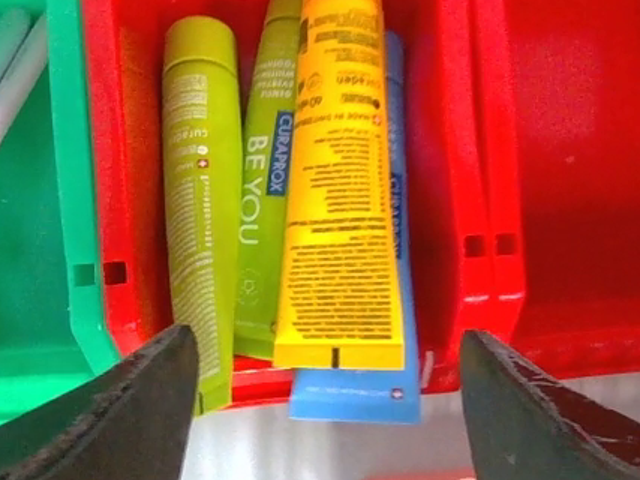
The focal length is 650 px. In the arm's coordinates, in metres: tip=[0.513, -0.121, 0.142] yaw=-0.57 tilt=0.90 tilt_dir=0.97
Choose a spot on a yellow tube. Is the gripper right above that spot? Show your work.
Yellow tube: pixel (339, 326)
Going straight down, the gripper lands at: (320, 325)
Gap right in the image ≈ 0.006 m
Gap up in the image ≈ 0.000 m
Image right, in the arm's axes = (cos(yaw), sin(yaw)) = (cos(-0.57), sin(-0.57)) = (0.842, -0.540)
Image up, in the arm's axes = (-sin(yaw), cos(yaw)) = (0.540, 0.842)
Move = gap right * image right + gap up * image up = 0.006 * (0.842, -0.540) + 0.000 * (0.540, 0.842) = (0.005, -0.003) m
Goal = tip + move = (0.513, -0.121) + (0.005, -0.003) = (0.518, -0.124) m
Length of the move = sqrt(0.005^2 + (-0.003)^2) = 0.006 m
Lined up (within 0.02 m)? 0.006 < 0.02, so yes
